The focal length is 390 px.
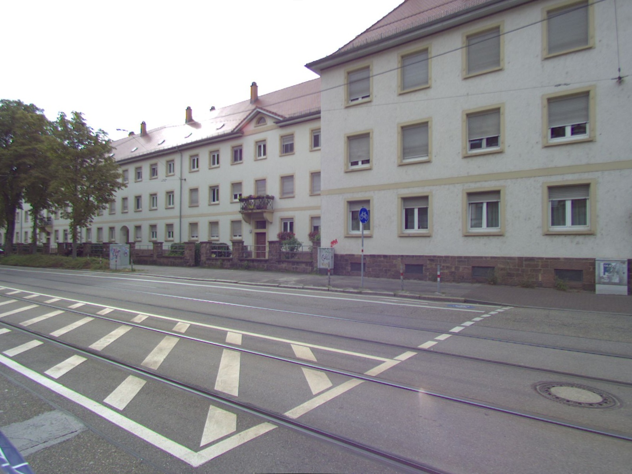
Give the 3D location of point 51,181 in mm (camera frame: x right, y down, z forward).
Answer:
(-19818, -4064, 28686)

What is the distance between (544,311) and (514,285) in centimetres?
367

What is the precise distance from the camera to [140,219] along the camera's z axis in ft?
130

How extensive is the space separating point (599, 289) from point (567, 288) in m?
0.89

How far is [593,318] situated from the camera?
31.0 ft

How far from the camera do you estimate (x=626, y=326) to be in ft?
27.0

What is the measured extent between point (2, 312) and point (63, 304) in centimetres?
147

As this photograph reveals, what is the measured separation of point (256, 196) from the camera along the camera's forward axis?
30.4m

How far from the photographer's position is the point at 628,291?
1240cm

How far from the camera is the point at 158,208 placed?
37.7 metres

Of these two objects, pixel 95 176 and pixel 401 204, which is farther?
pixel 95 176

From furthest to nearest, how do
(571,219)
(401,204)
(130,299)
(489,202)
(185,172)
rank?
1. (185,172)
2. (401,204)
3. (489,202)
4. (571,219)
5. (130,299)

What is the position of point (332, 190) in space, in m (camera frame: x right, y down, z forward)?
(0.79, -2.15, 19.06)

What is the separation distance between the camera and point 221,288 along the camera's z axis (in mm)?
14823

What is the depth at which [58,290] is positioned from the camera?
43.6 ft

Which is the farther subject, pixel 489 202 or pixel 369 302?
pixel 489 202

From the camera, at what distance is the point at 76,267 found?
968 inches

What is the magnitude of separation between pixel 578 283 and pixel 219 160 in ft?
87.4

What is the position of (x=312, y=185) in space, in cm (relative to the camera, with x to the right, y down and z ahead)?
(-28, -346, 2730)

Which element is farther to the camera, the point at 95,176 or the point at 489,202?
the point at 95,176

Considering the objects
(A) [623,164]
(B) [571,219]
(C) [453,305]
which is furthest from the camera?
(B) [571,219]

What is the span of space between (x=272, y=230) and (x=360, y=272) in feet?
40.5

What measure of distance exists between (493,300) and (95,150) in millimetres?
25072
